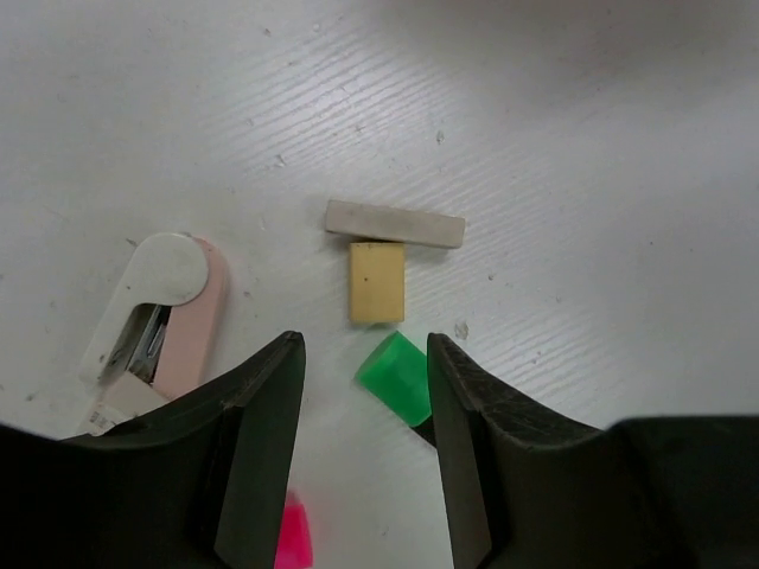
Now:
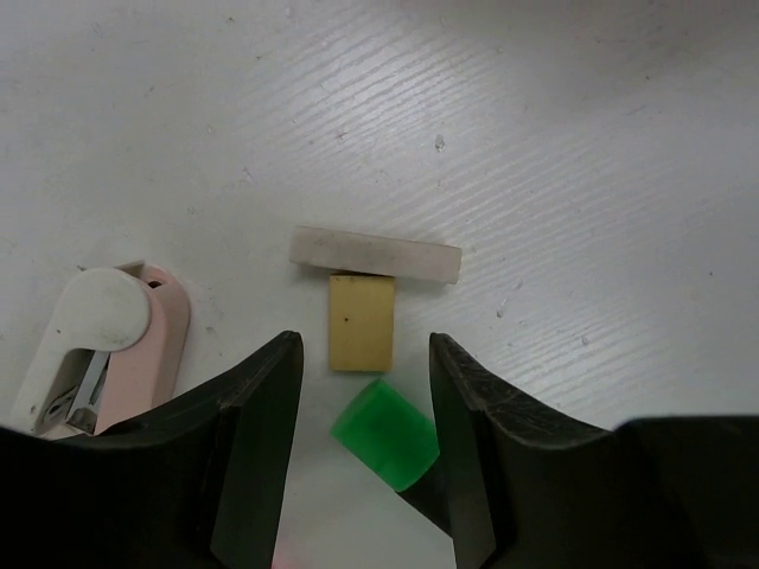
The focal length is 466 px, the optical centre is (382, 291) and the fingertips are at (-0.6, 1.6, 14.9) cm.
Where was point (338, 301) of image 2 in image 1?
[359, 264]
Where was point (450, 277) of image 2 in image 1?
[456, 242]
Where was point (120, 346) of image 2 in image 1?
[182, 301]
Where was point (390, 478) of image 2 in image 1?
[405, 416]
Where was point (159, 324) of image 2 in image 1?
[216, 281]
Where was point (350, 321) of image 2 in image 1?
[369, 281]
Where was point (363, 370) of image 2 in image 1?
[380, 321]
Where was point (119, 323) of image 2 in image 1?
[182, 279]
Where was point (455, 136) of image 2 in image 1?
[453, 132]
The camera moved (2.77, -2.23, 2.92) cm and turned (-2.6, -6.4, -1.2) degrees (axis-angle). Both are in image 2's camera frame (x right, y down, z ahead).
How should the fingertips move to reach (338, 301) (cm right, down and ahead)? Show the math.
Same point in image 1: (359, 264)
Lens distortion: small
Without the rotation = (359, 264) rotated by (2.6, 6.4, 1.2) degrees = (412, 243)
Disparity in x = 412 - 338 = 74 px
Pixels from centre = 412 - 382 = 30 px
Depth = (focal length * move right - pixels from centre * move ahead) / disparity = (466 * 2.77 - 30 * 2.92) / 74 = (1290.82 - 87.6) / 74 = 1203.22 / 74 = 16.3 cm
Right of the camera = (x - centre x) * depth / focal length = (338 - 382) * 16.3 / 466 = -1.5 cm
Down from the camera = (y - centre y) * depth / focal length = (301 - 291) * 16.3 / 466 = 0.3 cm
From the fingertips = (right, down, depth) - fingertips = (-1.5, 0.3, 16.3) - (-0.6, 1.6, 14.9) = (-0.9, -1.3, 1.4) cm
Between the fingers? no
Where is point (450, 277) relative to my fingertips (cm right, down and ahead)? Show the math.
Same point in image 1: (456, 242)
Lens distortion: small
Without the rotation = (456, 242) rotated by (2.6, 6.4, 1.2) degrees = (512, 221)
Disparity in x = 512 - 450 = 62 px
Pixels from centre = 512 - 382 = 130 px
Depth = (focal length * move right - pixels from centre * move ahead) / disparity = (466 * 2.77 - 130 * 2.92) / 62 = (1290.82 - 379.6) / 62 = 911.22 / 62 = 14.7 cm
Right of the camera = (x - centre x) * depth / focal length = (450 - 382) * 14.7 / 466 = 2.1 cm
Down from the camera = (y - centre y) * depth / focal length = (277 - 291) * 14.7 / 466 = -0.4 cm
From the fingertips = (right, down, depth) - fingertips = (2.1, -0.4, 14.7) - (-0.6, 1.6, 14.9) = (2.7, -2.0, -0.2) cm
Between the fingers? maybe
